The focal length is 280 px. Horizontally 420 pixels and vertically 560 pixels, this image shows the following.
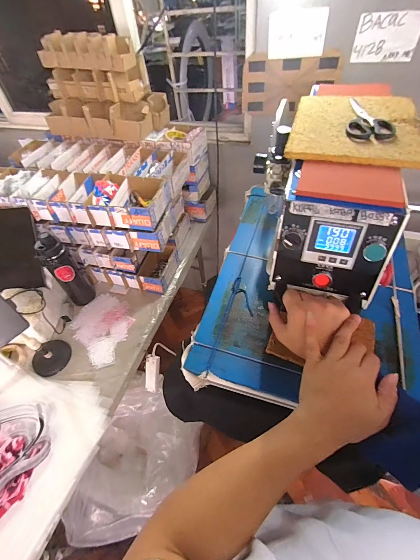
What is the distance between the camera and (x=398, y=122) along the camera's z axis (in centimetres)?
47.0

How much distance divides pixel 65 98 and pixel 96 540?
4.689 feet

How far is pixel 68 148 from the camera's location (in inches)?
40.85

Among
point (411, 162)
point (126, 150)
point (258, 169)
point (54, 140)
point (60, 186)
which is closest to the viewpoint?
point (411, 162)

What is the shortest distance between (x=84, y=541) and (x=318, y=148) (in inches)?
46.10

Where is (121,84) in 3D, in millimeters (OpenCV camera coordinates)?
(-293, -650, 913)

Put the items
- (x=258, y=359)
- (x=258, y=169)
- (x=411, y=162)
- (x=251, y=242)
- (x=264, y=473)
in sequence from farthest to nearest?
(x=251, y=242), (x=258, y=169), (x=258, y=359), (x=411, y=162), (x=264, y=473)

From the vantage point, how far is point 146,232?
79.3 cm

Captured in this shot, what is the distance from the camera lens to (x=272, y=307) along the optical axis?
0.463 meters

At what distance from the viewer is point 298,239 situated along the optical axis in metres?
0.397

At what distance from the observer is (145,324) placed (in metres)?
0.879

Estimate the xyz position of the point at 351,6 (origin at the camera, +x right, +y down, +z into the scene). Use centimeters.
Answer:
(36.5, -70.6, 71.1)

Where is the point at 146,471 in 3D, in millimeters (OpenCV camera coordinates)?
(-219, 663, 952)

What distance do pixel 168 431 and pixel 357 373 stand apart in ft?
2.882

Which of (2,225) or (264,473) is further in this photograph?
(2,225)

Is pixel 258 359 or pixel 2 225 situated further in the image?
pixel 2 225

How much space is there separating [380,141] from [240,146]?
0.737 metres

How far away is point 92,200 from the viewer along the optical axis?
2.566 ft

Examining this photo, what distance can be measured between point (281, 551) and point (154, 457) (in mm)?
818

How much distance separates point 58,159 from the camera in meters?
0.989

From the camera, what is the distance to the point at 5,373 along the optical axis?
785mm

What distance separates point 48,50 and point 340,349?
1263mm

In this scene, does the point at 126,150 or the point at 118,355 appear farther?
the point at 126,150
